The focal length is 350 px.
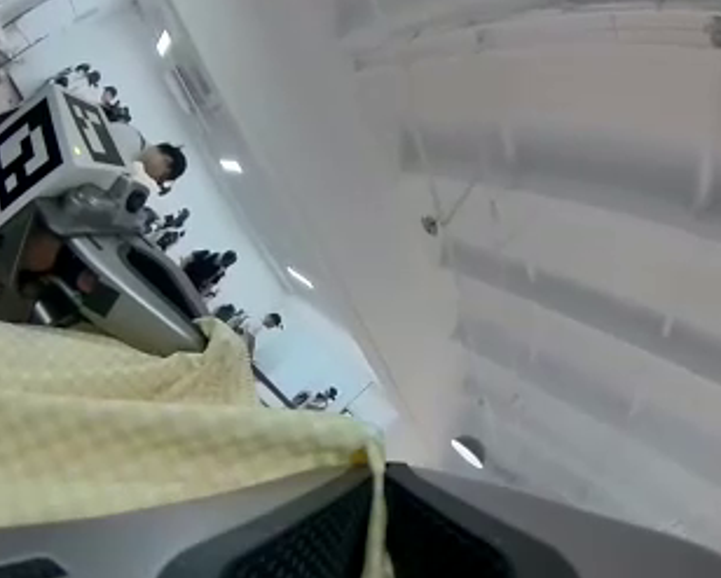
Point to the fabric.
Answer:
[36,415]

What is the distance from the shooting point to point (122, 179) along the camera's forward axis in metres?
0.239

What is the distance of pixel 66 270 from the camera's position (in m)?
0.188

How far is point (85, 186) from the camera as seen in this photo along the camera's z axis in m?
0.209

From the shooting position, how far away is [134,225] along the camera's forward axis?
25.6 cm

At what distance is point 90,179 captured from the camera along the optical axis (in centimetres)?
21.2

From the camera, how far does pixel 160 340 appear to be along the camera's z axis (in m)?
0.200
